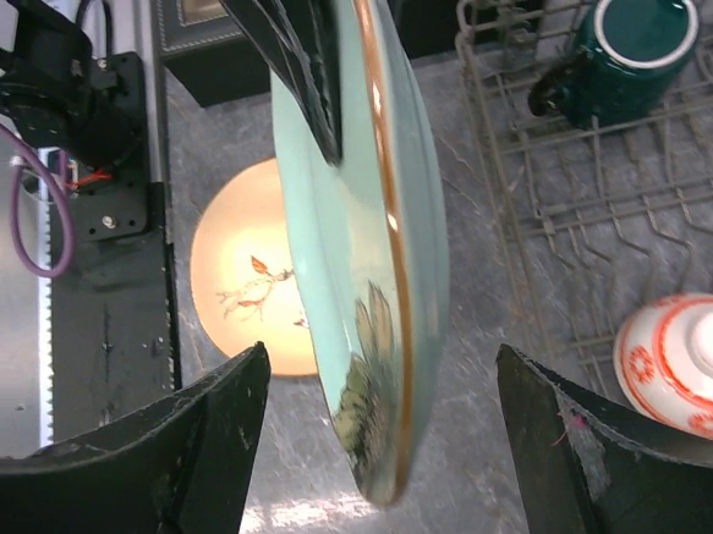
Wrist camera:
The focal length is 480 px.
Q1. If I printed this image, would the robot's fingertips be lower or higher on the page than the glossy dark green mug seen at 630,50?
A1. lower

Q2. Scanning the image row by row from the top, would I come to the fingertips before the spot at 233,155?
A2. no

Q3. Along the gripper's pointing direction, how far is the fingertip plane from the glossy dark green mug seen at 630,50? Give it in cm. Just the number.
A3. 27.0

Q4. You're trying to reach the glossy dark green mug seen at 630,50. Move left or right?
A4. right

